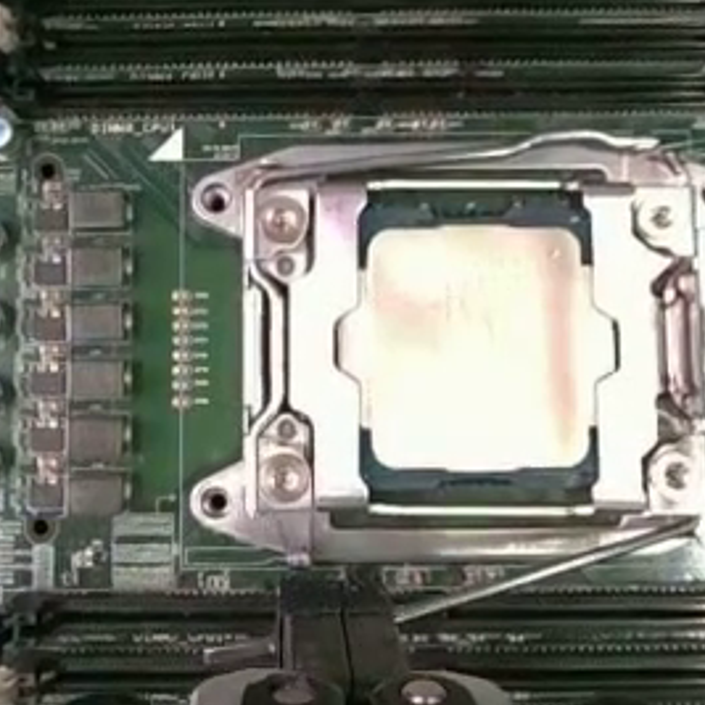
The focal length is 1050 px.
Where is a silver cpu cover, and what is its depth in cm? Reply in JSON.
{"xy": [473, 315], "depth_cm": 18.7}
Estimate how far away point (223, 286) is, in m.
0.196
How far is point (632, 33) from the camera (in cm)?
19.7
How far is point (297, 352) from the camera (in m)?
0.189
